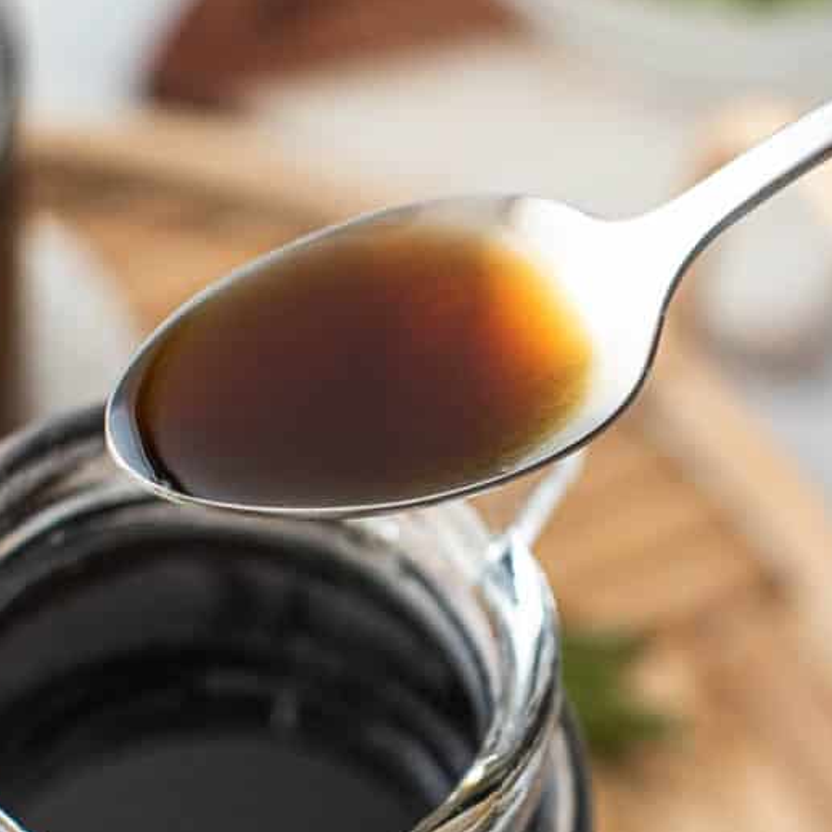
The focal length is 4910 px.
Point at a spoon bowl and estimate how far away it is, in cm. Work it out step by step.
Position in the image: (396, 356)
Endpoints: (107, 432), (668, 287)
Size in pixels = sqrt((668 - 107)**2 + (432 - 287)**2) = 579 px
Physical size ~ 5.6 cm
Distance from the camera = focal length * physical size / size in pixels = 4910 * 5.6 / 579 = 47.5 cm
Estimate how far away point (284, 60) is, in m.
0.712
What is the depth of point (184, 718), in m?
0.493
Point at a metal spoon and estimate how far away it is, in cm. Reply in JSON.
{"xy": [654, 251], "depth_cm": 47.2}
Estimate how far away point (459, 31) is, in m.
0.727
